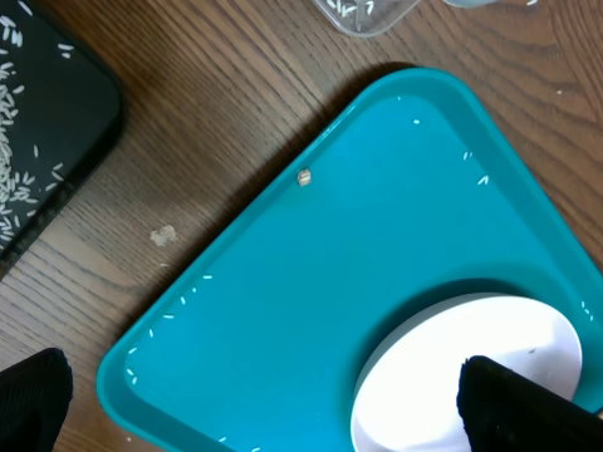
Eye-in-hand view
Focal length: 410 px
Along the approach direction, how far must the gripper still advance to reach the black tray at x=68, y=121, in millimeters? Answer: About 144 millimeters
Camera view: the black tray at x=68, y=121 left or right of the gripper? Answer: Left
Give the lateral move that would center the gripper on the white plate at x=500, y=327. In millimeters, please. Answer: Right by 179 millimeters
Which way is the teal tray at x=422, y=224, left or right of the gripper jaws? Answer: Right
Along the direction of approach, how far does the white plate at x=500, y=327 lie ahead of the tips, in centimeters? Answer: About 17.3 centimeters
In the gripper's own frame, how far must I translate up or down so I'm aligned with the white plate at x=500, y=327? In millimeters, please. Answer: Down by 132 millimeters
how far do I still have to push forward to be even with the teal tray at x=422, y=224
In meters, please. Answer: About 0.172 meters
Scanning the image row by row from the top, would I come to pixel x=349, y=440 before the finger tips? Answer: No
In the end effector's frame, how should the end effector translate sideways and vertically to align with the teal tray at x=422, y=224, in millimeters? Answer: Right by 103 millimeters and down by 44 millimeters
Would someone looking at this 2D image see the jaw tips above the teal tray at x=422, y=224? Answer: No
